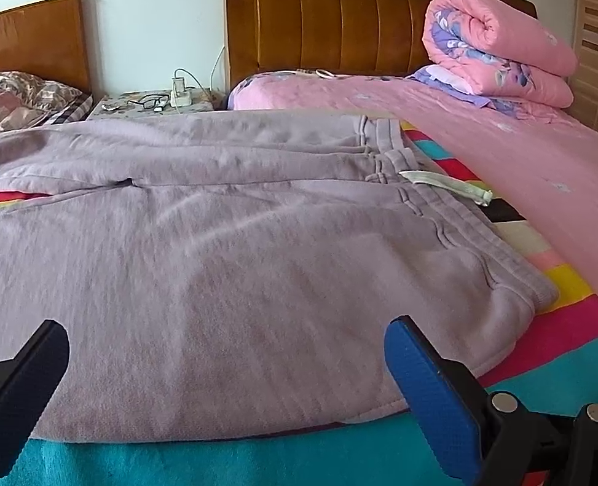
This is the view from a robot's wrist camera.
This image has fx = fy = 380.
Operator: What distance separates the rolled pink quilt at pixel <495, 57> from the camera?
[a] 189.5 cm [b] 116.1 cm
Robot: b
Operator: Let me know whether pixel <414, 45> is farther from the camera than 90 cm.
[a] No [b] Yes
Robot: b
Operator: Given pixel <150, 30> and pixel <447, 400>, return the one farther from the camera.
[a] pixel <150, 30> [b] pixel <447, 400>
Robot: a
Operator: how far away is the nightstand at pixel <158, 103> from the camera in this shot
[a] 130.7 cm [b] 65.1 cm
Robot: a
